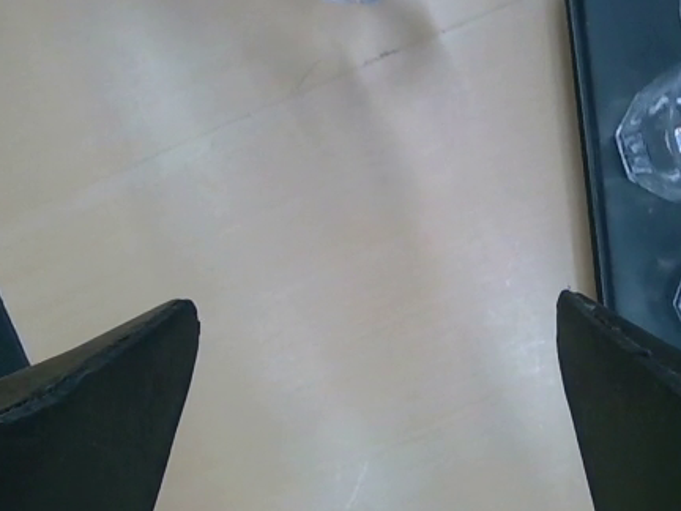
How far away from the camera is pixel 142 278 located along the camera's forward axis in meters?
0.366

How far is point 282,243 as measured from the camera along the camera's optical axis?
0.356 metres

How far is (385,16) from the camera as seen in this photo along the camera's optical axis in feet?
1.112

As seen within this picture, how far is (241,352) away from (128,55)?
179 mm

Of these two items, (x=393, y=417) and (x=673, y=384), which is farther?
(x=393, y=417)

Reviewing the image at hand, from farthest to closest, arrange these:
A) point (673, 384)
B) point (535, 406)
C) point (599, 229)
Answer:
point (535, 406)
point (599, 229)
point (673, 384)

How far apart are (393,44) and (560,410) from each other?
227 mm

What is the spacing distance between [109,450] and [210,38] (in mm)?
288

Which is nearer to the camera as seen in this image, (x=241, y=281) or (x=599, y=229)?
(x=599, y=229)

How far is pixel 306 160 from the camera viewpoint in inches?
13.80

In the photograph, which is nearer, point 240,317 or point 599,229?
point 599,229

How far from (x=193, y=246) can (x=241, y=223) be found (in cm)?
3.1

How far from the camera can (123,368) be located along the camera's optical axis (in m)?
0.113

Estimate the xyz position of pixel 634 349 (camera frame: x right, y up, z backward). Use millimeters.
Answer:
(49, -16, -100)

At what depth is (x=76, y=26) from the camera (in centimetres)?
35.7

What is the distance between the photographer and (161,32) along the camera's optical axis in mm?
352

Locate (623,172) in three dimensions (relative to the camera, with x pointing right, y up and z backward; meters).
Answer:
(0.157, 0.046, -0.332)

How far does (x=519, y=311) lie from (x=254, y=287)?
150 millimetres

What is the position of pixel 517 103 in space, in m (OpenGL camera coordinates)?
(0.098, 0.084, -0.335)

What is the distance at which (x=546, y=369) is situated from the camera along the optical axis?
34.7 centimetres

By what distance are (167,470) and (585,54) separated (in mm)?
334

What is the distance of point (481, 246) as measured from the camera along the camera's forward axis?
0.345 metres

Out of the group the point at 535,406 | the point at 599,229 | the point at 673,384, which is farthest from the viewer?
the point at 535,406
